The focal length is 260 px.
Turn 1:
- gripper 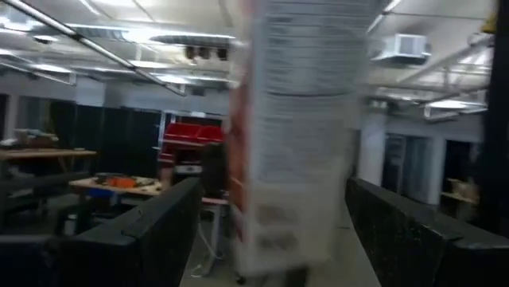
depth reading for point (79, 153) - 3.83 m
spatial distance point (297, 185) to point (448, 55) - 5.03 m
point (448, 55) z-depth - 3.96 m
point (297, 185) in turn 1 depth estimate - 0.15 m
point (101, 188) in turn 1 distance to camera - 2.92 m
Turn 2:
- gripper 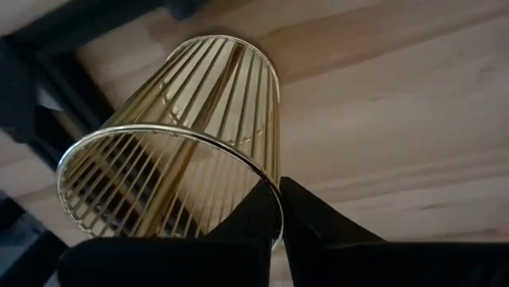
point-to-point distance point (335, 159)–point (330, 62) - 0.07 m
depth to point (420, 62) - 0.15 m
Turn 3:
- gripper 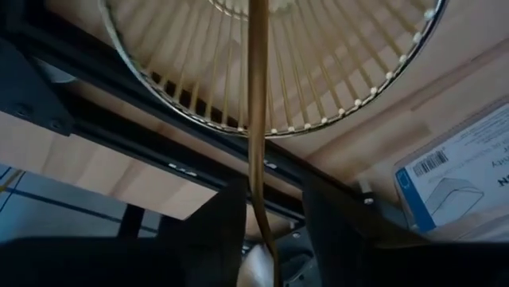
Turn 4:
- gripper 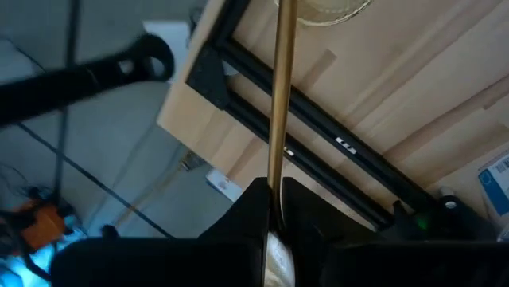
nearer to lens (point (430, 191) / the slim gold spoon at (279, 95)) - the slim gold spoon at (279, 95)
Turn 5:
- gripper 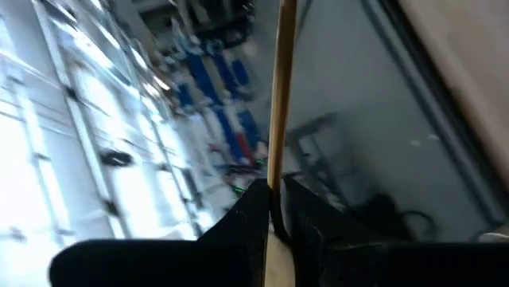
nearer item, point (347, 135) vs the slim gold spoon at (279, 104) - the slim gold spoon at (279, 104)
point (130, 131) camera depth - 3.56 m
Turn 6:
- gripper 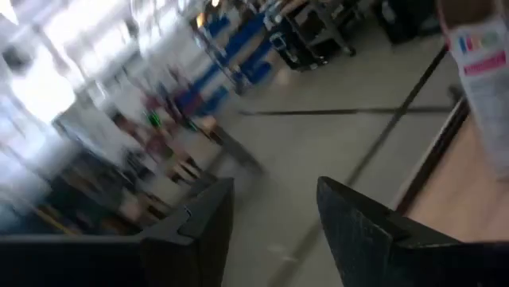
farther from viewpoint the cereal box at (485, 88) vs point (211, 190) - the cereal box at (485, 88)
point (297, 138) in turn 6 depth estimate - 3.08 m
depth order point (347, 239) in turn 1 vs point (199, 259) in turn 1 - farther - point (347, 239) in turn 1
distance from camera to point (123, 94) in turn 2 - 0.18 m
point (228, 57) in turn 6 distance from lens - 4.70 m
